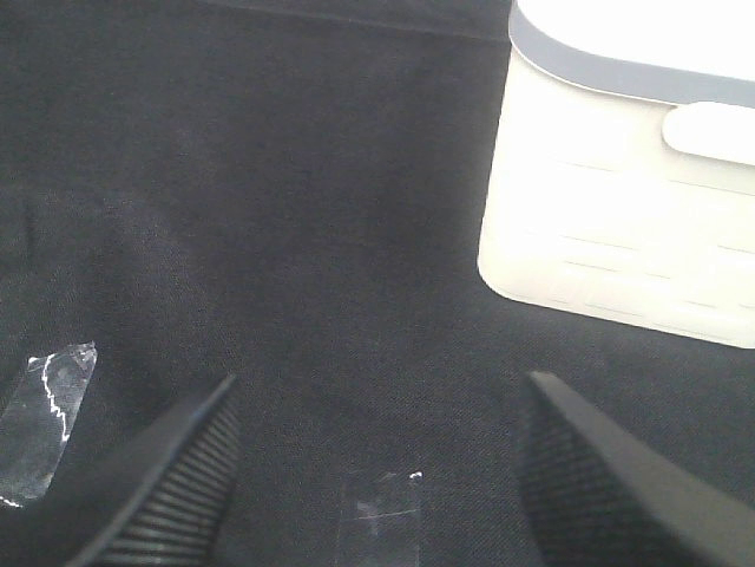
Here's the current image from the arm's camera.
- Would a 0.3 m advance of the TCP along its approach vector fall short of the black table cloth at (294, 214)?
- Yes.
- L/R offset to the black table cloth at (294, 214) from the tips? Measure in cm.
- The lateral offset of the black table cloth at (294, 214) from the gripper fingertips is 6.0 cm left.
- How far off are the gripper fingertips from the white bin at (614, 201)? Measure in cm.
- The gap between the jaw tips and the white bin at (614, 201) is about 26.3 cm.
